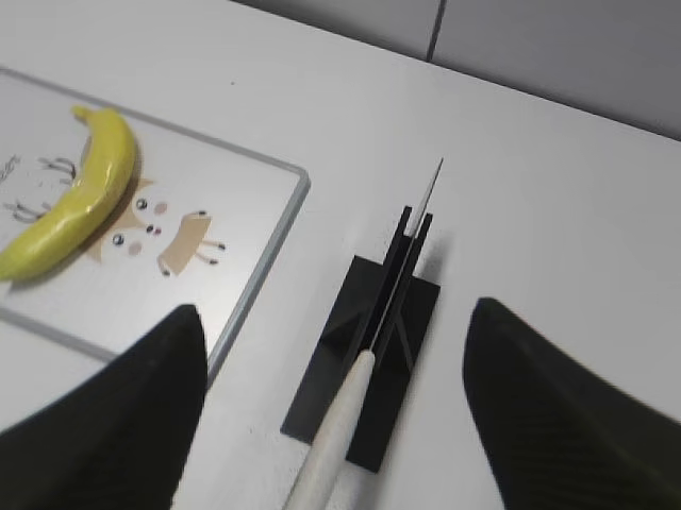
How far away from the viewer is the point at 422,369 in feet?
1.36

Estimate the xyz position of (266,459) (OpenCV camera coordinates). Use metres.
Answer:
(-0.056, 0.164, 0.384)

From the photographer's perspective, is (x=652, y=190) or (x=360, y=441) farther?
(x=652, y=190)

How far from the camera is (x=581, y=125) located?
1.708ft

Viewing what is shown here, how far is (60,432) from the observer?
71 mm

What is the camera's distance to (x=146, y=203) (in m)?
0.46

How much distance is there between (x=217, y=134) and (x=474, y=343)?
0.43m

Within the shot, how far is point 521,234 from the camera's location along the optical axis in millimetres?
469

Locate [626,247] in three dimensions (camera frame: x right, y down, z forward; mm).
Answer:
(252, 10, 467)

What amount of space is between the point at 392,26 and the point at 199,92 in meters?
0.21

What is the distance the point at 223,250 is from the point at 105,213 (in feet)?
0.33

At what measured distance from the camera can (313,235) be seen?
1.515 feet

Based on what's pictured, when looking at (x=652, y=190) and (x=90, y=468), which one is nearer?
(x=90, y=468)

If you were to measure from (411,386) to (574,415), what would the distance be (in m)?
0.35

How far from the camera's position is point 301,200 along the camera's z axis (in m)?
0.47

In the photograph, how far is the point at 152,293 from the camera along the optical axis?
1.401ft

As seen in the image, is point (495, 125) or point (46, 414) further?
point (495, 125)

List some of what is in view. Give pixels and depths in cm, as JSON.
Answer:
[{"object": "knife handle", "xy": [341, 426], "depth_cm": 26.2}]
